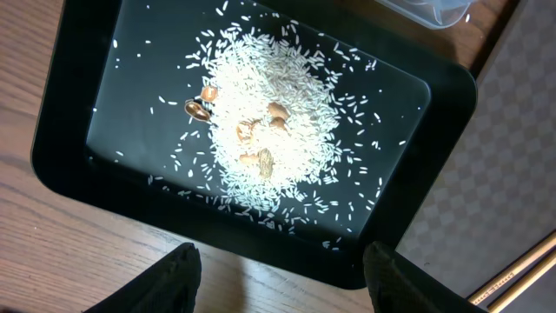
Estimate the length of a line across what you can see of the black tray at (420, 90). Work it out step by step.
Physical size ≈ 27.5 cm
Edge pixels: (55, 51), (435, 178)
Apparent size = √((435 - 55)² + (178 - 51)²) = 401 px
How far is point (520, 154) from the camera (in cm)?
24.6
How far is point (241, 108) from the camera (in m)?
0.221
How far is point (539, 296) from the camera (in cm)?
28.5
